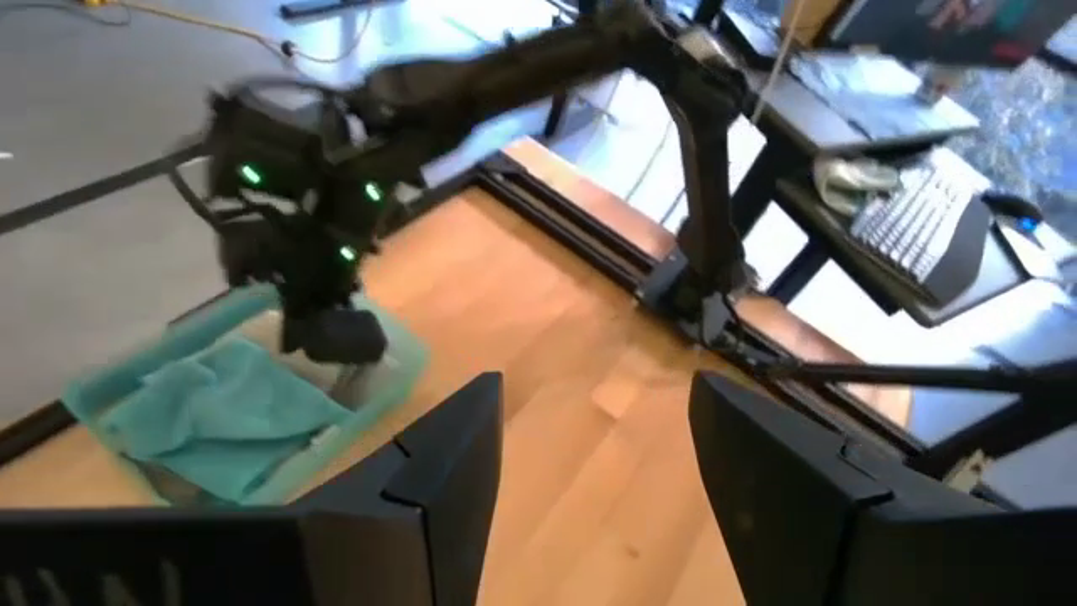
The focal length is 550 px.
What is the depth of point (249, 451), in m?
0.47
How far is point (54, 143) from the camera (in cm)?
166.8
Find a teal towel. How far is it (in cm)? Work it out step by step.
Position in the image: (222, 414)
Endpoints: (179, 360), (266, 473)
Size in the image = sqrt((266 - 179)^2 + (473 - 360)^2) = 143 px
True size: about 12.6 cm
Depth = focal length * true size / size in the image = 550 * 12.6 / 143 = 48.5 cm
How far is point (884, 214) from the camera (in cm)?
94.9
